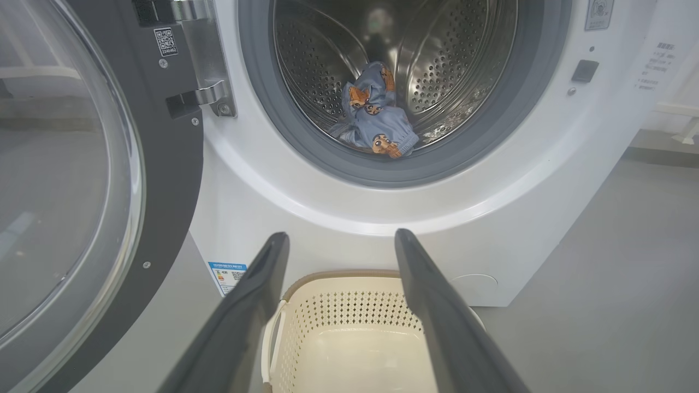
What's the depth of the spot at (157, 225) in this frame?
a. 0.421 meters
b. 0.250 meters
b. 0.250 meters

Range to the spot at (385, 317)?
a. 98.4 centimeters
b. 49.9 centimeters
b. 49.9 centimeters

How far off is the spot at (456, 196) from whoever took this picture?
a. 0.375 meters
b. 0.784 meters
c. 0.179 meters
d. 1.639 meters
a. 0.375 meters

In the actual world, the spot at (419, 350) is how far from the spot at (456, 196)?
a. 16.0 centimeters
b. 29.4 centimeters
b. 29.4 centimeters

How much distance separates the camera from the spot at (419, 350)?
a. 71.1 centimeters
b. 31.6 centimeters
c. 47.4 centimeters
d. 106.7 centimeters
c. 47.4 centimeters

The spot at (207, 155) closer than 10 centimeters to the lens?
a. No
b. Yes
a. No

